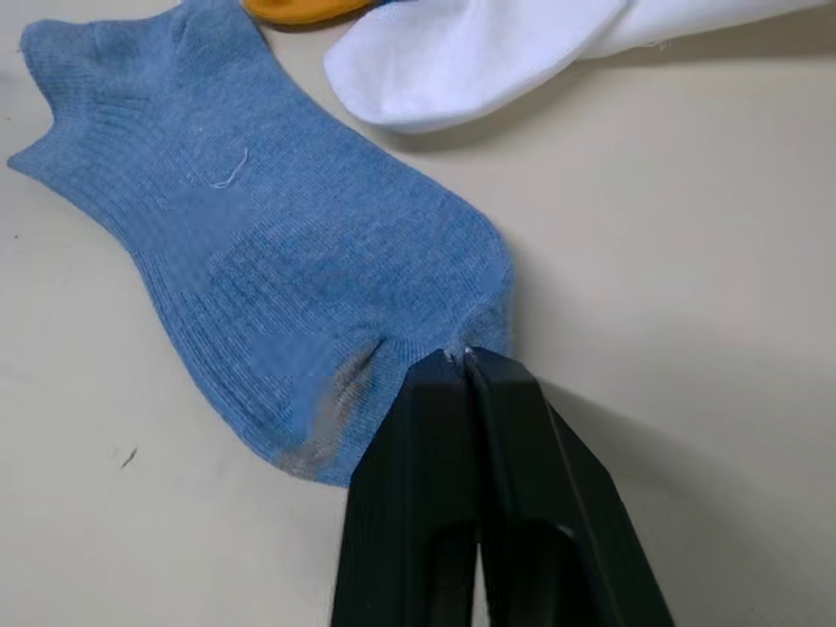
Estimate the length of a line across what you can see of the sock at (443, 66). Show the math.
True span ~ 7.2 cm
Opposite edges: (325, 66), (566, 66)
Span in pixels = 566 - 325 = 241 px
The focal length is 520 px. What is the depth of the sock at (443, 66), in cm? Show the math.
Distance from the camera = focal length * true span / span in pixels = 520 * 7.2 / 241 = 15.5 cm
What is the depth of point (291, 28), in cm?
19.9
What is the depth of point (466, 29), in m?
0.159
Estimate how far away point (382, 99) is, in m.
0.154
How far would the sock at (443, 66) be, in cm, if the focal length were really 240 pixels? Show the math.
Distance from the camera = focal length * true span / span in pixels = 240 * 7.2 / 241 = 7.2 cm
